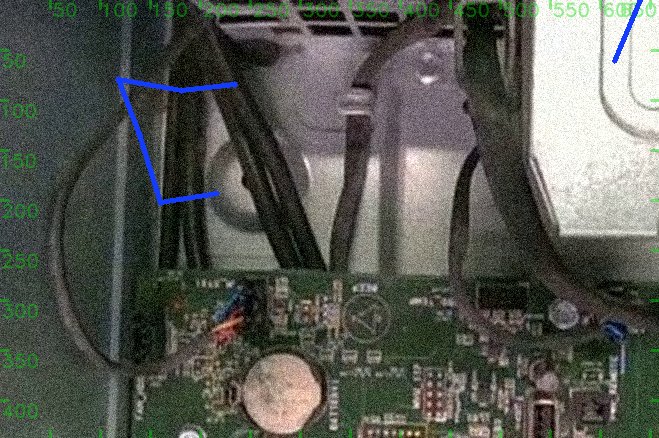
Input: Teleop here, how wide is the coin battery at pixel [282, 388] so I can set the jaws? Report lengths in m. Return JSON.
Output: {"estimate_m": 0.020}
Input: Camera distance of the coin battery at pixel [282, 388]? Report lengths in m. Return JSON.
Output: {"estimate_m": 0.206}
